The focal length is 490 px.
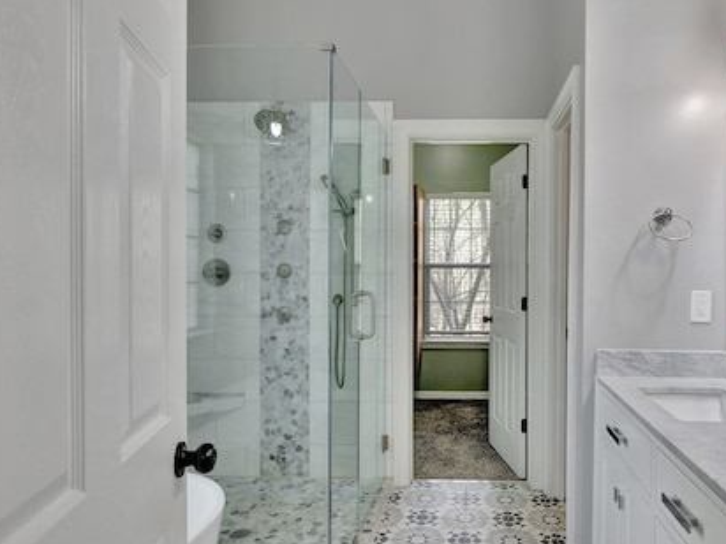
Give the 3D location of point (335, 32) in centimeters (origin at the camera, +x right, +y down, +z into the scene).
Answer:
(-13, -136, 281)

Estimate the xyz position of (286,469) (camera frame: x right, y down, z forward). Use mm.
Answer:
(-327, 898, 2358)

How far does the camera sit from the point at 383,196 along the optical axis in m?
2.75

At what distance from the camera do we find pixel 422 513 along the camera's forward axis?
2.55 metres

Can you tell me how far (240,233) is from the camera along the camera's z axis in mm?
2327

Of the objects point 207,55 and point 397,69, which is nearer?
point 207,55

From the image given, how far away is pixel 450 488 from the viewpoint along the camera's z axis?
278 cm

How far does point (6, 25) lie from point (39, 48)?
0.05m

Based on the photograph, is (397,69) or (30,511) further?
(397,69)

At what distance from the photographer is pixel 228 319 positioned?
234 centimetres

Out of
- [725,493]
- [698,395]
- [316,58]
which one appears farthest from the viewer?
[316,58]

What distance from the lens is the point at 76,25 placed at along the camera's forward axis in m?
0.63

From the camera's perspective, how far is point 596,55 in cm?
179

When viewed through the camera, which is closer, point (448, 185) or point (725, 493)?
point (725, 493)

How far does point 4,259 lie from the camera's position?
509 mm

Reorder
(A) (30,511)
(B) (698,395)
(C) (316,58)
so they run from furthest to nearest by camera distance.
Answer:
1. (C) (316,58)
2. (B) (698,395)
3. (A) (30,511)

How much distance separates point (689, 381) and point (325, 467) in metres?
1.50

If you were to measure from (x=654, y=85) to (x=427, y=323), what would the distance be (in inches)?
126

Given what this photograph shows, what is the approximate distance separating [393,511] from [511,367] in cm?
107

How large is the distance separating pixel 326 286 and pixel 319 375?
0.42 m

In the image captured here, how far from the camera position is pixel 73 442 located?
2.05 ft

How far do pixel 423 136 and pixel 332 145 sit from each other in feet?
2.68

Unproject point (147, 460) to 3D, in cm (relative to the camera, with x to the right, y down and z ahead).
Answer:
(-32, 29, 83)
